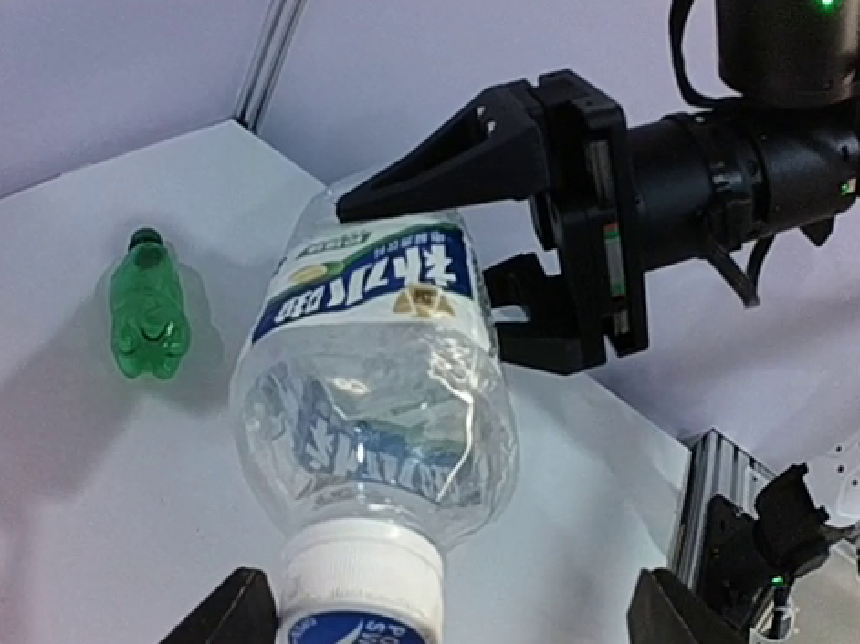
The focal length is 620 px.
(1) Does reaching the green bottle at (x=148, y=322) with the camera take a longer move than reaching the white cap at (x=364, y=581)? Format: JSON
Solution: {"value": "yes"}
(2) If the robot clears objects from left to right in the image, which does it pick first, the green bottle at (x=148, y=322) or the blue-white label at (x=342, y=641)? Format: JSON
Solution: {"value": "the green bottle"}
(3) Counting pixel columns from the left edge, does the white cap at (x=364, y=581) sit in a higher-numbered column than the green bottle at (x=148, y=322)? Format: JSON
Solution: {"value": "yes"}
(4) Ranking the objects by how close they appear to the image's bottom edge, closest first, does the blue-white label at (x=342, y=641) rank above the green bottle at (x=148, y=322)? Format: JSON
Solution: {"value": "yes"}
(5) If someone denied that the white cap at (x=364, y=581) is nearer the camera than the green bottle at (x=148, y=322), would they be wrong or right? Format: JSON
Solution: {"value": "wrong"}
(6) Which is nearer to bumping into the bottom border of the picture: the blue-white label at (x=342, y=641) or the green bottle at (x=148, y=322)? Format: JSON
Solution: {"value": "the blue-white label"}
